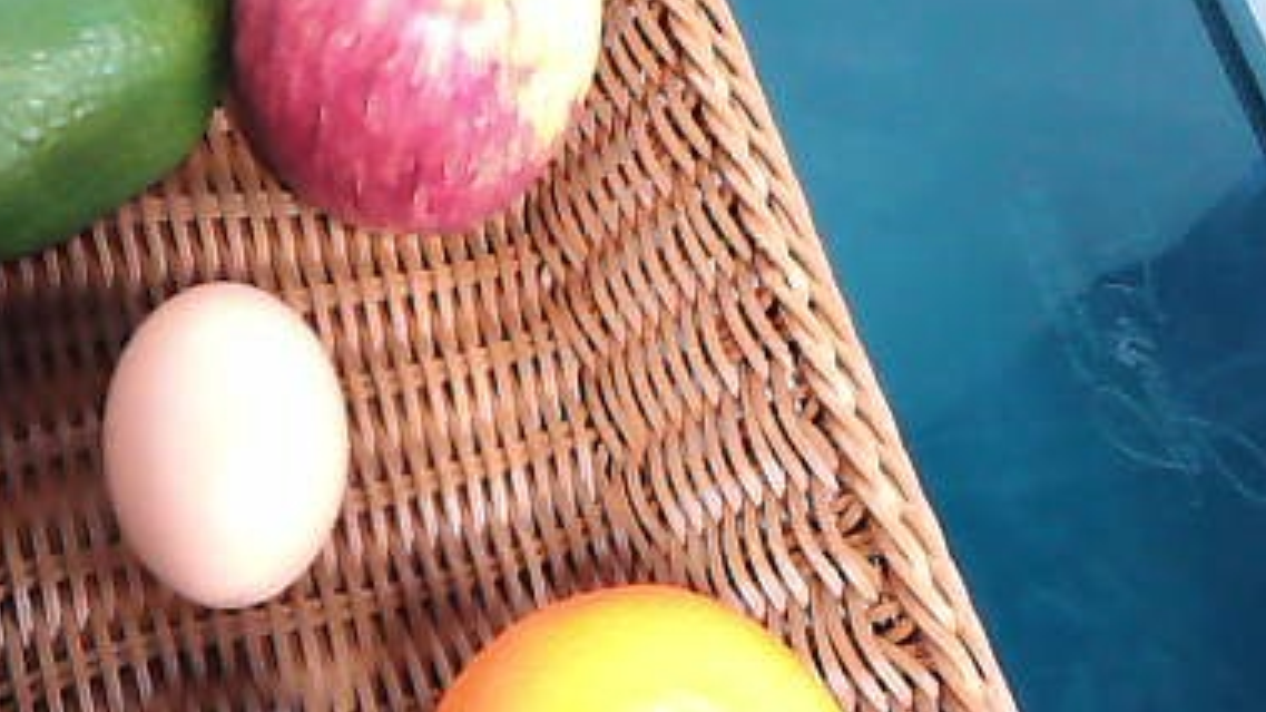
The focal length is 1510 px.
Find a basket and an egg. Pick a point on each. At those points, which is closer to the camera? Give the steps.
Basket: pixel (609, 382), depth ≈ 32.1 cm
Egg: pixel (222, 422), depth ≈ 26.1 cm
Depths: 26.1 < 32.1
Answer: egg
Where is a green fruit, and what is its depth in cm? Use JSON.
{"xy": [31, 71], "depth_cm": 26.2}
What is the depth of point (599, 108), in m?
0.32
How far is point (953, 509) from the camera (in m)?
0.35
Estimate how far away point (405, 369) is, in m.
0.32
